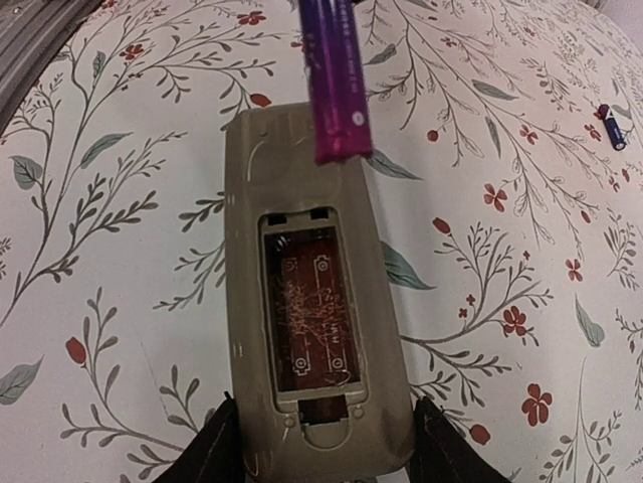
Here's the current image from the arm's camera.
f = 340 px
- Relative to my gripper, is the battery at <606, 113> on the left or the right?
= right
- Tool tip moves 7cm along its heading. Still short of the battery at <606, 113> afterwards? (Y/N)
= Y
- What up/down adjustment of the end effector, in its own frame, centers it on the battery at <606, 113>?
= up 9.5cm
